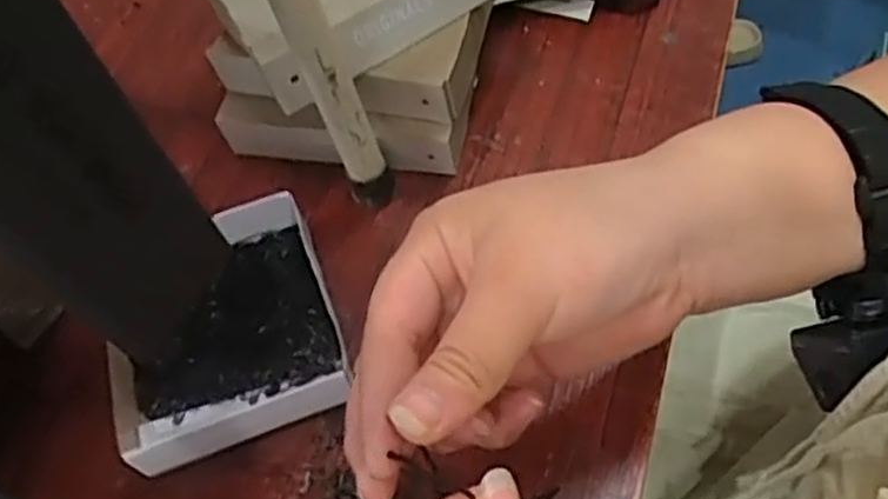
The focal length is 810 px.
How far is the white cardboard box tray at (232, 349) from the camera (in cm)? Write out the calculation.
Edges: (108, 376), (329, 293)
Physical span ≈ 11.1 cm
Span in the image = √((329 - 108)² + (376 - 293)²) = 236 px
Depth = focal length × physical span / span in the image = 810 × 11.1 / 236 = 38.1 cm
